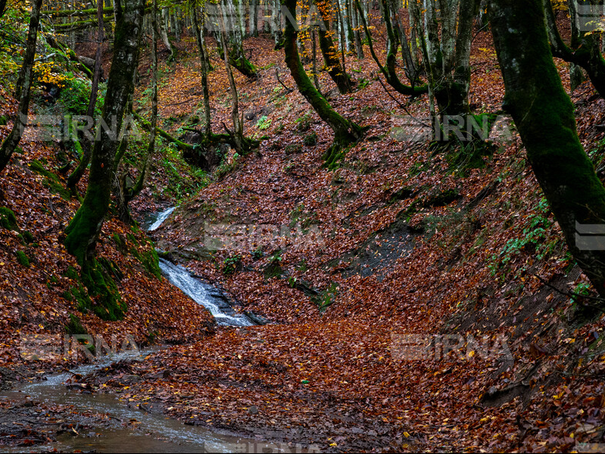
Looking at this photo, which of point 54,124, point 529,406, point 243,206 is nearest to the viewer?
point 529,406

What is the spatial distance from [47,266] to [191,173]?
13.6 metres

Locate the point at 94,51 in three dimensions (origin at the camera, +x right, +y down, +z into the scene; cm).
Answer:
(-1568, -1320, 3647)

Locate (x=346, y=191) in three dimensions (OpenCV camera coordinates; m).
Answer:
(1.58, -1.27, 16.90)

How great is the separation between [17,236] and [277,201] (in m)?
9.86

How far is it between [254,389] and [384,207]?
29.2ft

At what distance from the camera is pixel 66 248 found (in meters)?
10.5

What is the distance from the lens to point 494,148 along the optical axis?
1331cm

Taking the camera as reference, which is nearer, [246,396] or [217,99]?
[246,396]

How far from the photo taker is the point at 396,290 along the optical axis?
1221 centimetres

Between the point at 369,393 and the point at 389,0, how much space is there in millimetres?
12902

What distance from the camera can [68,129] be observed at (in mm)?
15686

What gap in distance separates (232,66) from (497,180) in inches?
915

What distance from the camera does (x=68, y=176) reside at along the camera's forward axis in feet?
44.2

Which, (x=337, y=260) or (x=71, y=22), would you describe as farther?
(x=71, y=22)

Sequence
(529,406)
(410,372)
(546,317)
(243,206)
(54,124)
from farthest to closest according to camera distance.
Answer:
(243,206)
(54,124)
(410,372)
(546,317)
(529,406)

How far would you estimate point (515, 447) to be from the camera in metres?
4.45

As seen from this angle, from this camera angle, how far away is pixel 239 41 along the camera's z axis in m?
29.8

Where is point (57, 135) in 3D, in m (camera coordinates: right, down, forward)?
(-7.62, -2.86, 15.18)

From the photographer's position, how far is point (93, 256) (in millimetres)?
10898

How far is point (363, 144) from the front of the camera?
18.3m

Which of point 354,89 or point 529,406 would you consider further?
point 354,89

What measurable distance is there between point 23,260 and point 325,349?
6.13m
